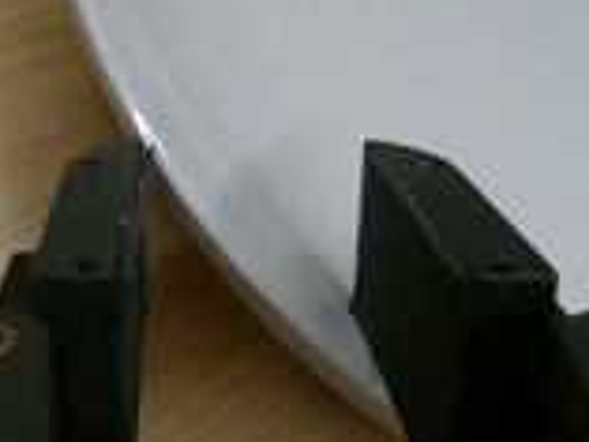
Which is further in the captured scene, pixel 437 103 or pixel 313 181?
pixel 437 103

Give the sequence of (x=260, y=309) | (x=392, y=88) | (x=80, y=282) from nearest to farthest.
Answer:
(x=80, y=282)
(x=260, y=309)
(x=392, y=88)

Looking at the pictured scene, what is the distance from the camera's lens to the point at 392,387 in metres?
0.092

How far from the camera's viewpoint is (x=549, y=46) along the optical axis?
0.181 m

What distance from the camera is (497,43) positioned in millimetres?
176

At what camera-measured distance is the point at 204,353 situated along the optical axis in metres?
0.131

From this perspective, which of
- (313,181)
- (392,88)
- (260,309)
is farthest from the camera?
(392,88)

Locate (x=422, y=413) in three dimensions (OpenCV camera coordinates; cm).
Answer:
(1.2, 1.9, 8.4)

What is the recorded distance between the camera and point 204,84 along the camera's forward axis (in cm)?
12.2

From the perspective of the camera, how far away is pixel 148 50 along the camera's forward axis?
0.114 meters

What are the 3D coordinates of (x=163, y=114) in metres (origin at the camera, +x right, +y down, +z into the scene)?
(-0.017, -0.014, 0.103)

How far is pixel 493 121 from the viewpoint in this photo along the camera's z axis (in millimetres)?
168

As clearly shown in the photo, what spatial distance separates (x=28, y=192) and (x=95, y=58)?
0.037 meters

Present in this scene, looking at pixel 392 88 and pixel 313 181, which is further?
pixel 392 88

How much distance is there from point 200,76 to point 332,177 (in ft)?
0.088

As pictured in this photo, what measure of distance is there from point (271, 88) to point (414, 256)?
60 millimetres

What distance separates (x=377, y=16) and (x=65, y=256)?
0.354 ft

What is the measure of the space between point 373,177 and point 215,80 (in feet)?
0.136

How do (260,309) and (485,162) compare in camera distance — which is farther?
(485,162)

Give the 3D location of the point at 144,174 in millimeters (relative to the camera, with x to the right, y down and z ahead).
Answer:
(-17, -5, 93)

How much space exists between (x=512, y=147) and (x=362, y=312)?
0.266 ft

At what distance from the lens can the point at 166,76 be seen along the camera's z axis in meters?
0.114

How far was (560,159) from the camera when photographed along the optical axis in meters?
0.172
